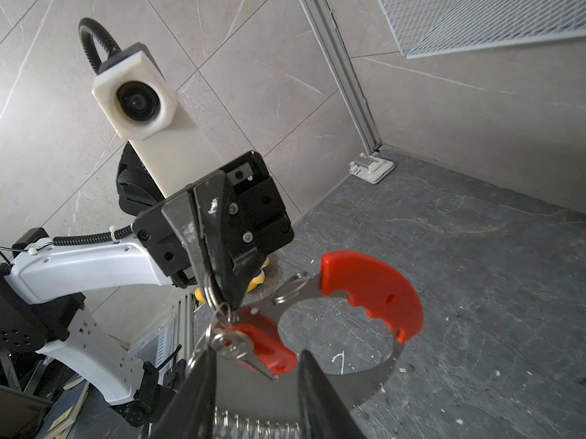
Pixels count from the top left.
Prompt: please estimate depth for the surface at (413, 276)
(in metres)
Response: 0.449

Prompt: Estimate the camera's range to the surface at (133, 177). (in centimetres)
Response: 20.5

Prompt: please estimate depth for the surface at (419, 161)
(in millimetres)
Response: 612

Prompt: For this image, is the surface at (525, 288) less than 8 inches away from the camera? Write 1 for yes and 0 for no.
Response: 0

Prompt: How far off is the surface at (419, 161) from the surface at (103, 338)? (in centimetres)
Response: 71.8

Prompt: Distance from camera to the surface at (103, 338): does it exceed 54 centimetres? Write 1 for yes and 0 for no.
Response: 0

